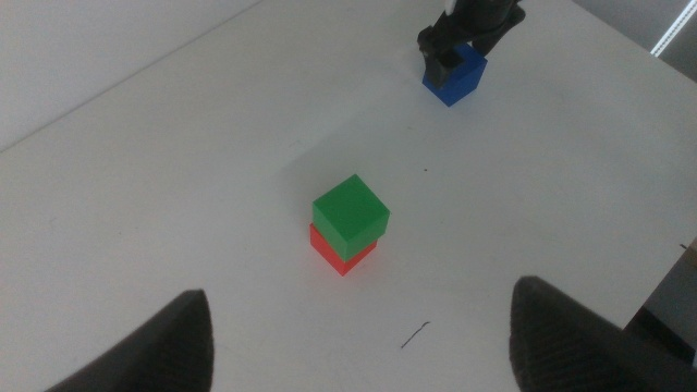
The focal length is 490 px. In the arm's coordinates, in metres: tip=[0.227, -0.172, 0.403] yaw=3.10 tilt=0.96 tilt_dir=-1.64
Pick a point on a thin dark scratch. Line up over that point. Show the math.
Thin dark scratch: at (414, 334)
Spot straight below the gripper: below the picture
Offset right in the picture ≈ 0.066 m
Offset up in the picture ≈ 0.109 m
Picture right, in the arm's axes = (cos(yaw), sin(yaw)) = (cos(3.10), sin(3.10)) = (-0.999, 0.042)
Picture up, in the arm's axes = (-sin(yaw), cos(yaw)) = (-0.042, -0.999)
Move = offset right · picture right + offset up · picture up = 0.066 · (-0.999, 0.042) + 0.109 · (-0.042, -0.999) = (-0.071, -0.106) m
New position = tip + move = (0.227, -0.172) + (-0.071, -0.106) = (0.156, -0.278) m
Length of the move = √((-0.071)² + (-0.106)²) = 0.128 m
Lined up before moving (within 0.02 m)? 0.128 ≥ 0.02, so no
